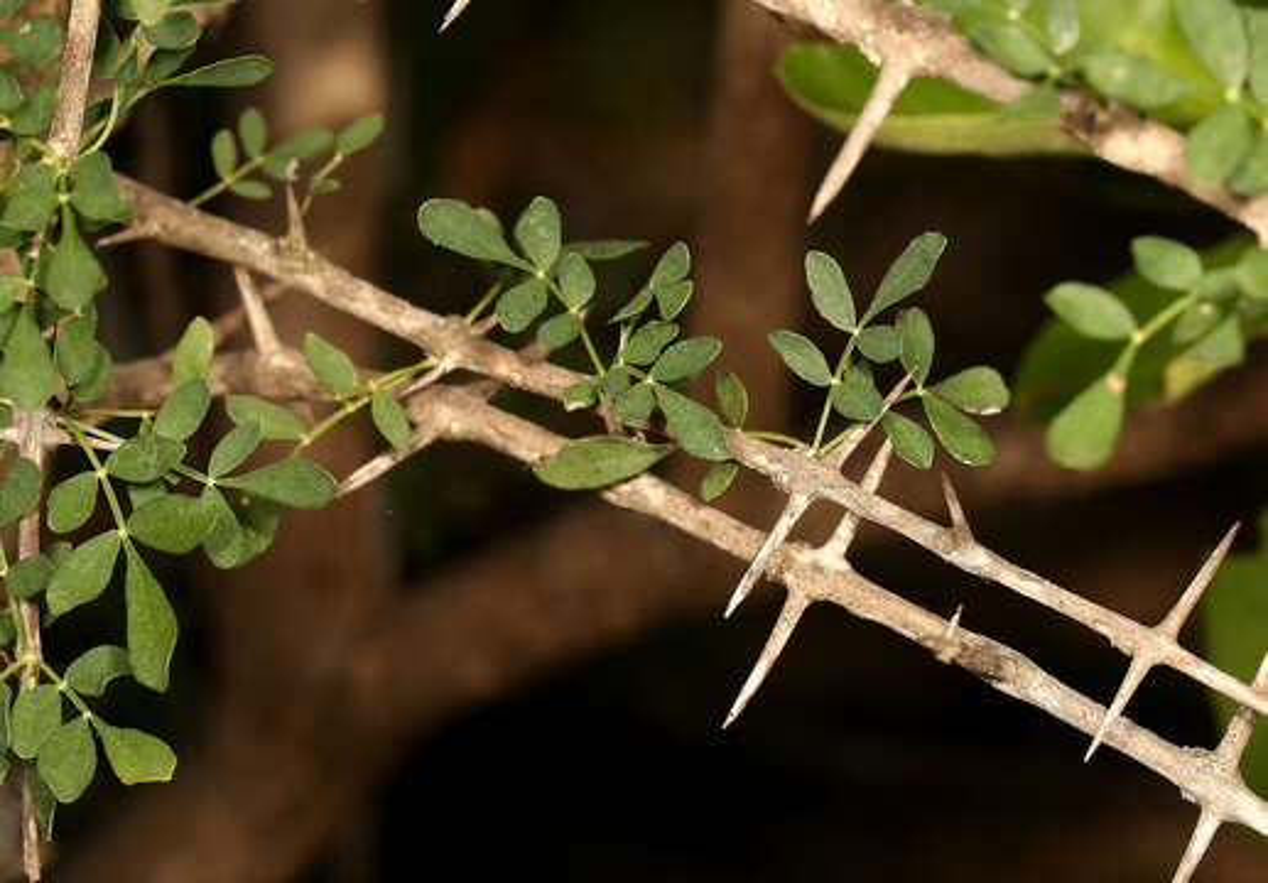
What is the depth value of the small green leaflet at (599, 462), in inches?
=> The camera is 7.5 in from the small green leaflet at (599, 462).
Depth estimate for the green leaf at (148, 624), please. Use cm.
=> Somewhere near 18.1 cm.
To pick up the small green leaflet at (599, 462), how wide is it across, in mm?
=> Something like 4 mm.
